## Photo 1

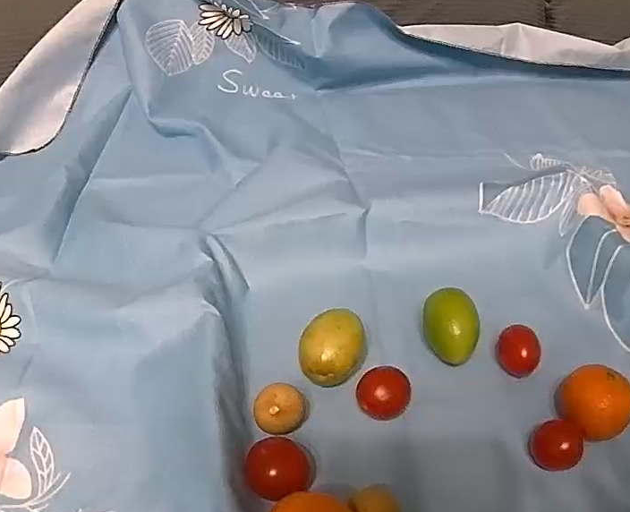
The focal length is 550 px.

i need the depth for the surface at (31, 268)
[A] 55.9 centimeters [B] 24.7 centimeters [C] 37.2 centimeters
C

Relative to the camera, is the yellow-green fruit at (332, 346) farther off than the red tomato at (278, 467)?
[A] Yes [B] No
A

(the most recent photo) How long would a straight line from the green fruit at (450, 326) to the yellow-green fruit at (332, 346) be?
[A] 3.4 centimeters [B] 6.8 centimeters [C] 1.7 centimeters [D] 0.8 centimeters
B

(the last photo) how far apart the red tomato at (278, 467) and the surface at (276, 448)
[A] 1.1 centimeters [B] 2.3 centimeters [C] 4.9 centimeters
A

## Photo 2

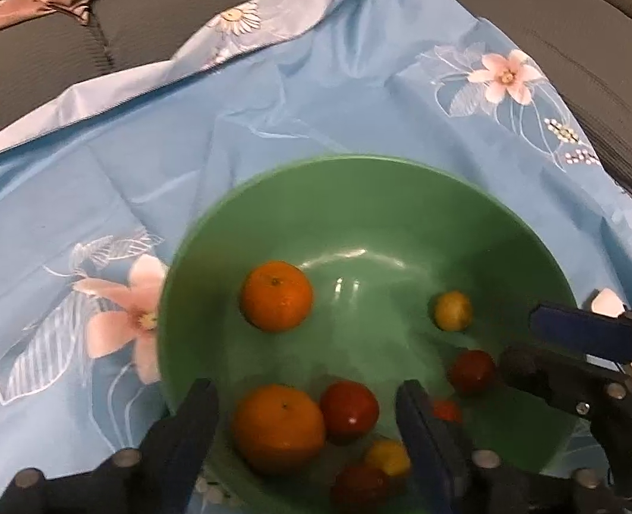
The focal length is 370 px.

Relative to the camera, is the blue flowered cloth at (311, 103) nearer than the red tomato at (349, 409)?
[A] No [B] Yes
A

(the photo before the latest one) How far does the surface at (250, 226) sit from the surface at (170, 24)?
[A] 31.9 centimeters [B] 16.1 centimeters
A

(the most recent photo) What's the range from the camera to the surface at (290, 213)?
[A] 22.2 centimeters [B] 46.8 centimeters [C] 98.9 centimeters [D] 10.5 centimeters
A

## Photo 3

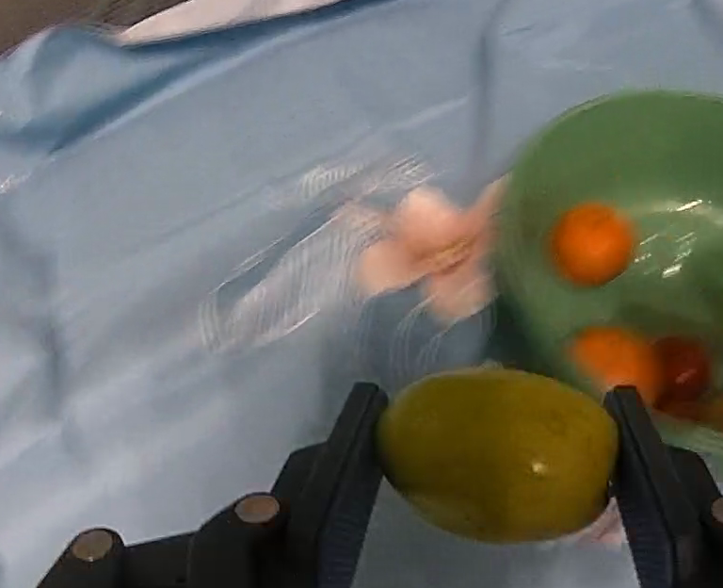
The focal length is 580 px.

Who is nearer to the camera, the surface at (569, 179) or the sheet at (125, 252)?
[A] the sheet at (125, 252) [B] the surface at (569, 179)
B

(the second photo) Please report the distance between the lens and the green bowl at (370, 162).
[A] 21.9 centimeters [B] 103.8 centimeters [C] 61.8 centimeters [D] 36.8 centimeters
A

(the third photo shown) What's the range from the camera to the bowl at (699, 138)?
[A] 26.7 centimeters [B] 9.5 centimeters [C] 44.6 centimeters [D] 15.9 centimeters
A

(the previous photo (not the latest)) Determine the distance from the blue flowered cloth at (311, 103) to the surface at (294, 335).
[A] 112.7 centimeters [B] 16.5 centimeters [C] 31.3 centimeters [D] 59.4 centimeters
C

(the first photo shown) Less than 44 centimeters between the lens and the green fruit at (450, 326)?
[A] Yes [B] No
A

